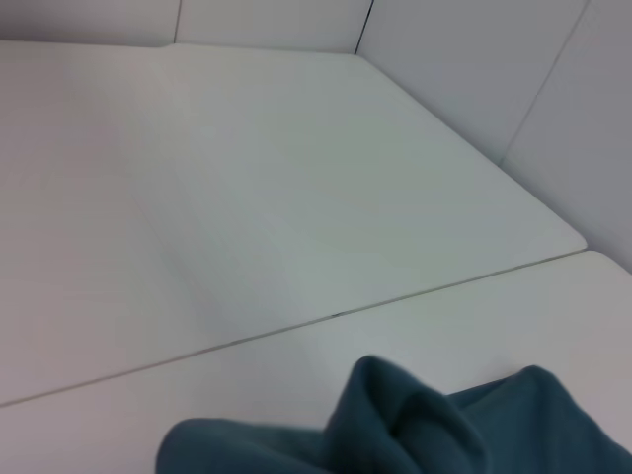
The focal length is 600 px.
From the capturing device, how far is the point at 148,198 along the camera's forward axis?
0.629 metres

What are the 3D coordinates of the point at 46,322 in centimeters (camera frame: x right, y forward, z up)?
(-20.3, 47.0, -6.4)

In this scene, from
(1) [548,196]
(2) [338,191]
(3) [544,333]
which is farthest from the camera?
(1) [548,196]

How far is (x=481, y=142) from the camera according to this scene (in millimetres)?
985

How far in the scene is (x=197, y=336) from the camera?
50.4 centimetres

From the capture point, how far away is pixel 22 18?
813 mm

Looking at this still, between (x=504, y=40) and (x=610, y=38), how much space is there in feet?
0.542

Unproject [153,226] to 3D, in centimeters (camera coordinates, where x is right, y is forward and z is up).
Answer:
(-15.4, 59.7, 1.4)

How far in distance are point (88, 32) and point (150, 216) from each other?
1.360 ft

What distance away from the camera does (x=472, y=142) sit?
1000 millimetres

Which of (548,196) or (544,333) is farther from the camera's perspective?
(548,196)

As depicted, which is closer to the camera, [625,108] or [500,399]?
[500,399]

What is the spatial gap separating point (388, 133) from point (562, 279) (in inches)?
13.38

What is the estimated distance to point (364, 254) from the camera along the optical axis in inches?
26.18

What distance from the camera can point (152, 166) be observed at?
0.676 metres

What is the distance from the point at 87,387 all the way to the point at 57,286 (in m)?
0.105

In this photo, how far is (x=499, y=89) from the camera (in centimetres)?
94.4

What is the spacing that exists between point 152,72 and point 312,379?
54.9cm

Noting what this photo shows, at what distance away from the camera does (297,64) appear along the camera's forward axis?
1045 mm

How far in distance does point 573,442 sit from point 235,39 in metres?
0.787

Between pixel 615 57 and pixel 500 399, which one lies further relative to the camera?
pixel 615 57

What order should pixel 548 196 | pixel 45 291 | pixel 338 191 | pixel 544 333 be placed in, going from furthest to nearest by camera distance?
pixel 548 196 → pixel 338 191 → pixel 544 333 → pixel 45 291

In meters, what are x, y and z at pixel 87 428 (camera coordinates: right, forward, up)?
(-0.151, 0.413, -0.128)
